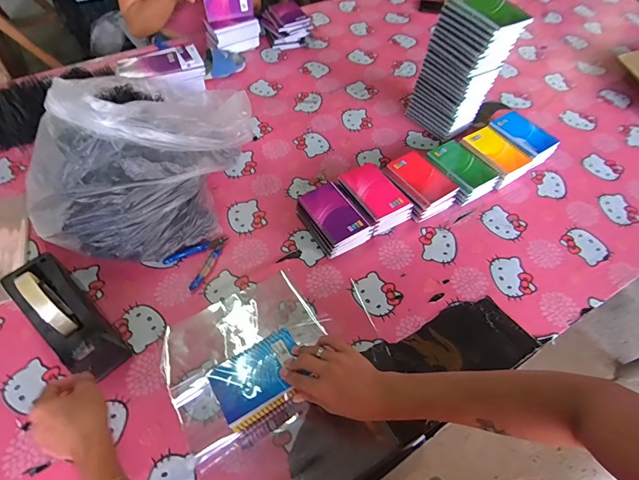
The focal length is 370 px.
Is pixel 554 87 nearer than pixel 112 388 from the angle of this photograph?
No

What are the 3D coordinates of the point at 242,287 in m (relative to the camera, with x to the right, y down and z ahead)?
(-0.138, 0.085, 0.667)

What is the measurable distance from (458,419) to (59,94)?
2.362 ft

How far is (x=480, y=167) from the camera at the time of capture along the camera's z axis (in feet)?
2.646

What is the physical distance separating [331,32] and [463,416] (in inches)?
45.31

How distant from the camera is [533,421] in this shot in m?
0.412

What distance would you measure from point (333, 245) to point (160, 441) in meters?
0.401

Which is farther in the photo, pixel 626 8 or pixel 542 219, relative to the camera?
pixel 626 8

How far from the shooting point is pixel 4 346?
598 mm

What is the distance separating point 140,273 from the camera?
0.675 meters

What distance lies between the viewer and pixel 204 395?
0.558 metres

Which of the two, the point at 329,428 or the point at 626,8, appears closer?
the point at 329,428

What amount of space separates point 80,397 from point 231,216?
412mm

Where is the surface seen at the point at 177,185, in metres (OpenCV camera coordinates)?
(-0.254, -0.098, 0.659)

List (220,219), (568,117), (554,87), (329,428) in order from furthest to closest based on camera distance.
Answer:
1. (554,87)
2. (568,117)
3. (220,219)
4. (329,428)

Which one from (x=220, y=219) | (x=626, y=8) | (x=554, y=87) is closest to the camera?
(x=220, y=219)

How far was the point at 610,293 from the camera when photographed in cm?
70.2

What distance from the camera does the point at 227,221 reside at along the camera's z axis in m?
0.747

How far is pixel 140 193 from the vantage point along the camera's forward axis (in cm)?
61.5

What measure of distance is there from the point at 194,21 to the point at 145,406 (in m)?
1.074

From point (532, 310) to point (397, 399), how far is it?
14.22 inches

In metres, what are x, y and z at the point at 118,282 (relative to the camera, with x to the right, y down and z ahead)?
(-0.364, 0.076, 0.670)

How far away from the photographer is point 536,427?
0.410 metres
